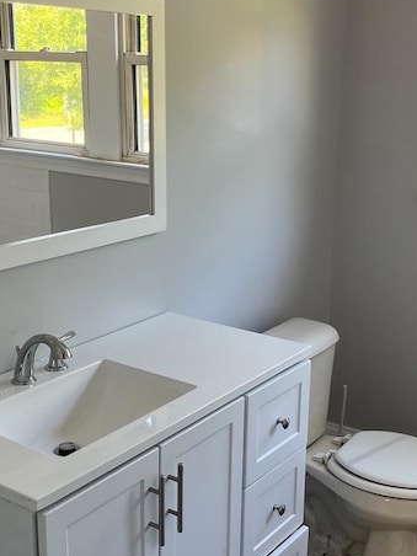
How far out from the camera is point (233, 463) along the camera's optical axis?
6.61 feet

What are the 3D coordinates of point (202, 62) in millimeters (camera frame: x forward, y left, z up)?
(2450, 17, 632)

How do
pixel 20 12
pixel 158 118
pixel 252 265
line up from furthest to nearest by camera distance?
pixel 252 265, pixel 158 118, pixel 20 12

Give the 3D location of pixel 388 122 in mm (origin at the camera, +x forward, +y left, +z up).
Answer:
(3084, -668, 578)

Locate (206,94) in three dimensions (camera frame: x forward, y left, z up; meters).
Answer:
(2.48, 0.01, 0.55)

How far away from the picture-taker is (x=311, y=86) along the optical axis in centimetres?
299

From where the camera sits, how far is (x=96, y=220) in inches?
86.7

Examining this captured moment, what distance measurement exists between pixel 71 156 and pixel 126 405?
0.64m

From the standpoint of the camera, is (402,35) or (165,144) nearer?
(165,144)

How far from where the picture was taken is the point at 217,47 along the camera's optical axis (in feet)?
8.18

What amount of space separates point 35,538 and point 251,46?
1.71 meters

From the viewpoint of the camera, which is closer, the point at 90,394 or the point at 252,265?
the point at 90,394

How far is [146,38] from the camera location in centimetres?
223

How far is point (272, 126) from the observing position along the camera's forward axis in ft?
9.24

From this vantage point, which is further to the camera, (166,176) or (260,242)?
(260,242)

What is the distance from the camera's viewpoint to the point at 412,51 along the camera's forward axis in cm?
298

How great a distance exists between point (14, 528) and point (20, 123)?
96 centimetres

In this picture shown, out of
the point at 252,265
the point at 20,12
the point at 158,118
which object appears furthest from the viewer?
the point at 252,265

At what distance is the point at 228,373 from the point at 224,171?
2.67ft

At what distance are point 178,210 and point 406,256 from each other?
1.07 metres

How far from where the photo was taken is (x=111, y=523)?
1.66 metres

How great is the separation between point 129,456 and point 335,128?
74.2 inches

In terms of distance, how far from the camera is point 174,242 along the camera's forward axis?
2477 millimetres
